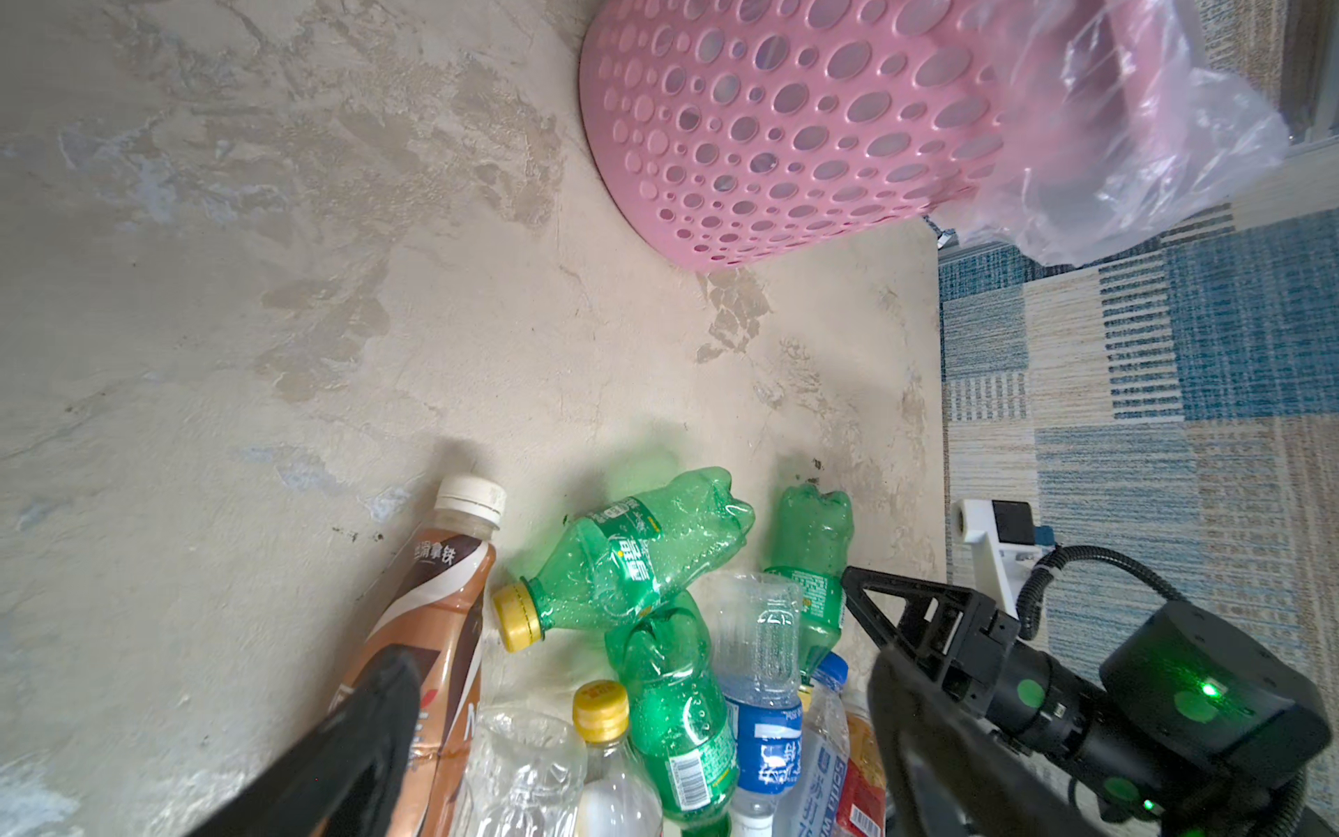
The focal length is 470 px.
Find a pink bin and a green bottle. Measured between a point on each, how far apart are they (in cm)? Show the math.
Pink bin: pixel (783, 123), depth ≈ 22.9 cm
Green bottle: pixel (816, 527), depth ≈ 38.4 cm
Gap in the image plane ≈ 23.5 cm
Depth gap = 38.4 − 22.9 = 15.5 cm
Total distance = √(gap in the image plane² + depth gap²) = √(23.5² + 15.5²) = 28.2 cm
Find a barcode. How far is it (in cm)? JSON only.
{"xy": [685, 765], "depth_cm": 25.7}
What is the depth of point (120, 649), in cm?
16.7
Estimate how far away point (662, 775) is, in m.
0.259
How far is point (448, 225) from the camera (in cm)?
25.5
